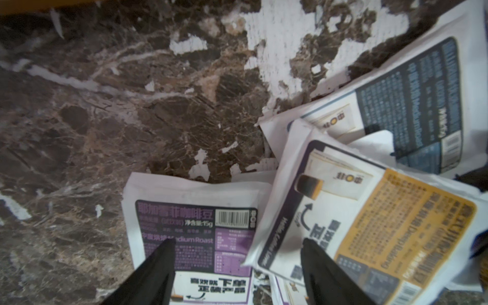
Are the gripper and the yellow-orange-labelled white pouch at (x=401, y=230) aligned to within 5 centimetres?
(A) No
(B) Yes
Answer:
(A)
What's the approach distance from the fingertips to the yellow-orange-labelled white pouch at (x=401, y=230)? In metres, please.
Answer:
0.007 metres.
